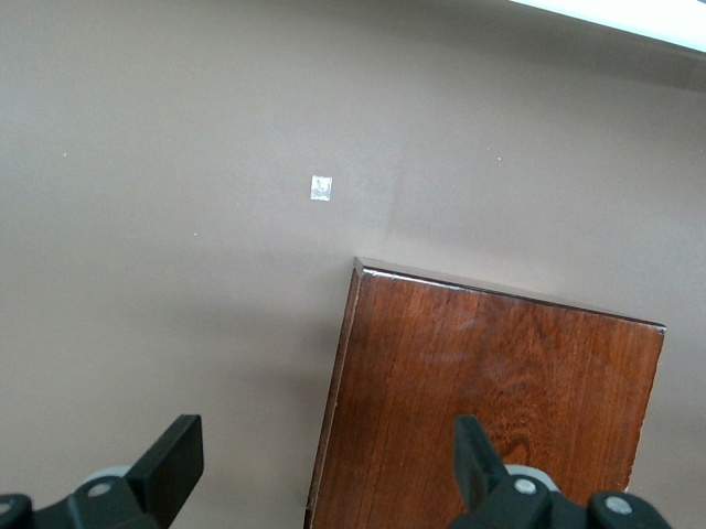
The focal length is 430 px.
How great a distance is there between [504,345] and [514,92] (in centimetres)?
35.8

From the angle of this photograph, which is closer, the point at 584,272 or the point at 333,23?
the point at 333,23

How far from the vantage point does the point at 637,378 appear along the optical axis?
0.351 m

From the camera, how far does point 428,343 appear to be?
341mm

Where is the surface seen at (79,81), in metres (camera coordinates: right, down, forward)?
(-0.336, -0.229, 0.514)

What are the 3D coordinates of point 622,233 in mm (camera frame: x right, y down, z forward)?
(352, -48, 560)

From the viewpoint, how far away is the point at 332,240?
21.36 inches

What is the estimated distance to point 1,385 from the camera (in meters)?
0.534

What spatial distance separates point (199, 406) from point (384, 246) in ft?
1.031

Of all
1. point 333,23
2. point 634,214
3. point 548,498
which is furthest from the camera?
point 634,214

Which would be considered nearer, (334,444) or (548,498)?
(548,498)

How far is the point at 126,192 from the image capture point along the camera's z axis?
52.6cm

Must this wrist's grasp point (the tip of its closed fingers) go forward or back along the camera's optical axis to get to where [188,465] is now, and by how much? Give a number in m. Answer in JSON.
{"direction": "back", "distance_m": 0.024}

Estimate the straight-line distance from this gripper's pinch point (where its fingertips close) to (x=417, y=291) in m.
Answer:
0.188

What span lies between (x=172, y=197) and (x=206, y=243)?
7.0cm

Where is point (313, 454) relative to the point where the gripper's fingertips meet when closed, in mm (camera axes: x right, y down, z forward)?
(-46, 181, 393)

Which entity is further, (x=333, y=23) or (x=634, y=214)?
(x=634, y=214)

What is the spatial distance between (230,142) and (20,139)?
0.253m

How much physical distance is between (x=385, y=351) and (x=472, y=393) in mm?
80

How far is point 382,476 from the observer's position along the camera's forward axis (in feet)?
1.134

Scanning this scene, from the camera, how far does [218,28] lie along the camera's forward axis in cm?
51.7

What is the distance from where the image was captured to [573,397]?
1.147ft

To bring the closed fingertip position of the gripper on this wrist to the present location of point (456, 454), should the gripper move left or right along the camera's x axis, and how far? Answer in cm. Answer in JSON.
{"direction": "right", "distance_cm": 4.5}

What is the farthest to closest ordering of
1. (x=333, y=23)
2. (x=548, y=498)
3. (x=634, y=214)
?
(x=634, y=214)
(x=333, y=23)
(x=548, y=498)

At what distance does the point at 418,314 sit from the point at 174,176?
0.366m

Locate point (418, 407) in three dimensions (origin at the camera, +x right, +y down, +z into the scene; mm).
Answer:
(50, 111, 343)

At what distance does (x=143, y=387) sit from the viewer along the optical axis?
54.2 centimetres
